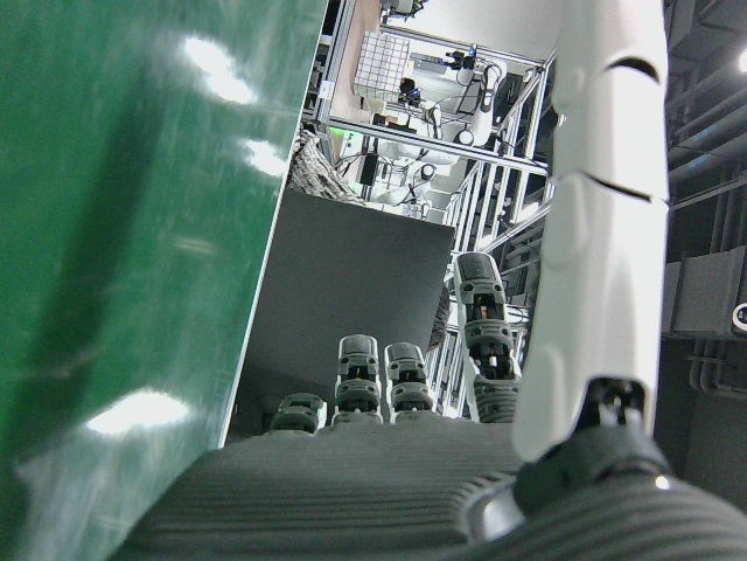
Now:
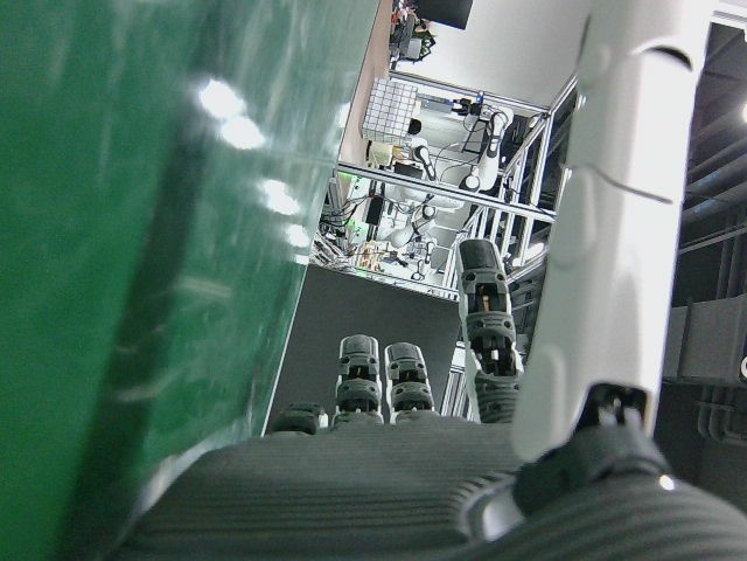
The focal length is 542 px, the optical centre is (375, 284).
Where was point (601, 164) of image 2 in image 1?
moved
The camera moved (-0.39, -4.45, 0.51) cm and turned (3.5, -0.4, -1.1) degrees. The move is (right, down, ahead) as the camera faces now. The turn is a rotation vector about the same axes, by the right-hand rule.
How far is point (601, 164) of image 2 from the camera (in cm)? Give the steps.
Same point in image 1: it moved, so can't triangulate
Depth ≈ 7.4 cm
